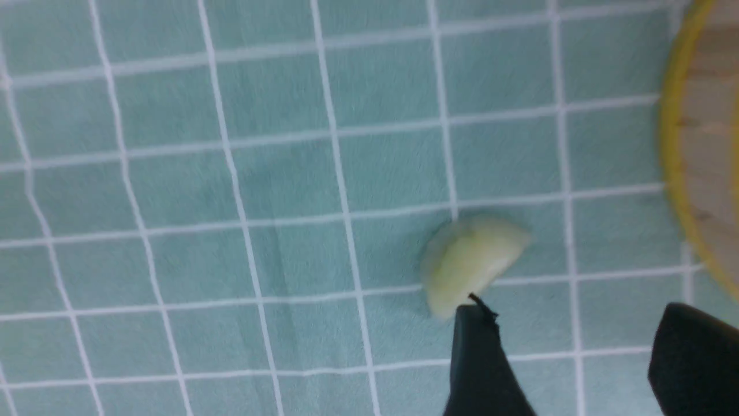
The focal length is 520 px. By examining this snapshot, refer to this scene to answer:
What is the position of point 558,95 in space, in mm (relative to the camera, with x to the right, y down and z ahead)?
(81, -52, 229)

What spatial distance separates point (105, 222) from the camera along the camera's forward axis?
9.93 inches

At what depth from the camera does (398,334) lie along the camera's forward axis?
24.8 centimetres

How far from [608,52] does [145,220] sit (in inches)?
8.82

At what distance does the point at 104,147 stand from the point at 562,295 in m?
0.225

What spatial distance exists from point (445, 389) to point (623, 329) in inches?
3.39

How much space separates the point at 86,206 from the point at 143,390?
9.6cm

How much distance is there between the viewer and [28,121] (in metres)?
0.250

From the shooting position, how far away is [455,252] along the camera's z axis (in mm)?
239

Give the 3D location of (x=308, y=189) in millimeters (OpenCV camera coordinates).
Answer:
(-30, -12, 242)

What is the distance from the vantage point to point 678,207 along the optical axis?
23.1cm

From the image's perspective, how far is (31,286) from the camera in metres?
0.260

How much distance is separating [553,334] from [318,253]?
115 millimetres

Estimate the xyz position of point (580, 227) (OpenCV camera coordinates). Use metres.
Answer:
(0.093, 0.006, 0.234)

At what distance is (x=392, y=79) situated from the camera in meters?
0.234

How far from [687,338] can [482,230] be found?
0.138 m

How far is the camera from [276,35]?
0.777 feet

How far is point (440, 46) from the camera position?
0.759 ft
